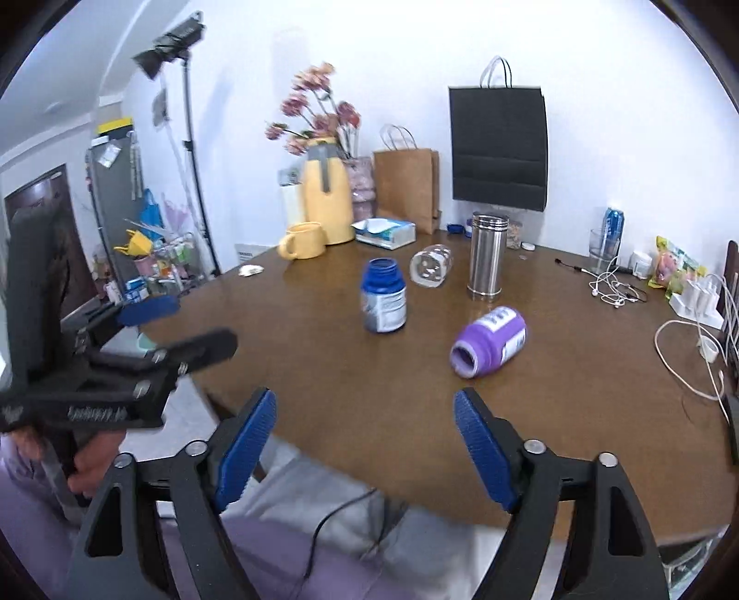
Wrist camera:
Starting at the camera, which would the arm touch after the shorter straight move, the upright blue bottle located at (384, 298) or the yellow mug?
The upright blue bottle
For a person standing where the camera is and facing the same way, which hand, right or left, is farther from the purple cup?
Left
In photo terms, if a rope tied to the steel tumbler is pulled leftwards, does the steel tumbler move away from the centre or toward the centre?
Toward the centre
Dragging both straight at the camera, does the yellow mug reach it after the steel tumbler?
Yes
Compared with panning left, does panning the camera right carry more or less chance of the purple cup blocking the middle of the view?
More
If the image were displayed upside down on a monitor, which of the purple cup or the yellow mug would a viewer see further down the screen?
The yellow mug
